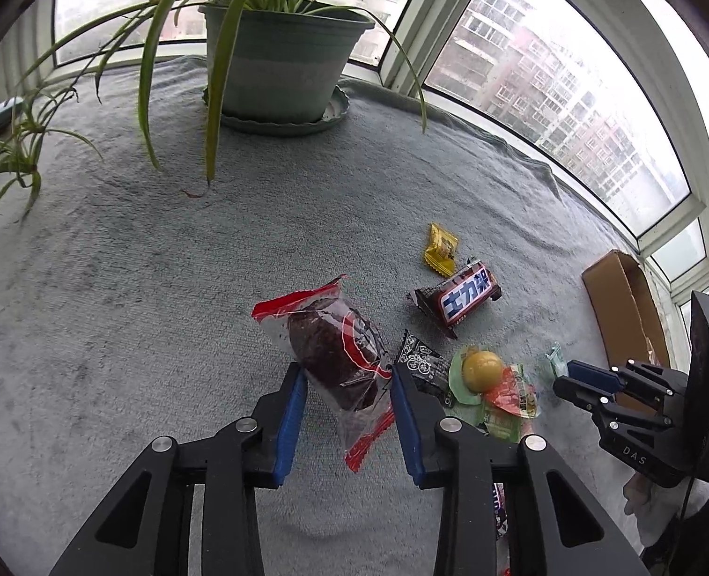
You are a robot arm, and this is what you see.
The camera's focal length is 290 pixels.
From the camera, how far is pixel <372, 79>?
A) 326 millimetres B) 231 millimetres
A

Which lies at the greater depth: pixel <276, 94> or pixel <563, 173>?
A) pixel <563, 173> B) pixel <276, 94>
A

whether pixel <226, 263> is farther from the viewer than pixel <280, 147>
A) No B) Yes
A

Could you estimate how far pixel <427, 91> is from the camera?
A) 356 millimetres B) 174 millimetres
A

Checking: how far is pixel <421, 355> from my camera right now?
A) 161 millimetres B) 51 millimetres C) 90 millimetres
A

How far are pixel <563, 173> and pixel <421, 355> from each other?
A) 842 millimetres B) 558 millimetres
B

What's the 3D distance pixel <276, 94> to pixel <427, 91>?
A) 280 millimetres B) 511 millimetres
A

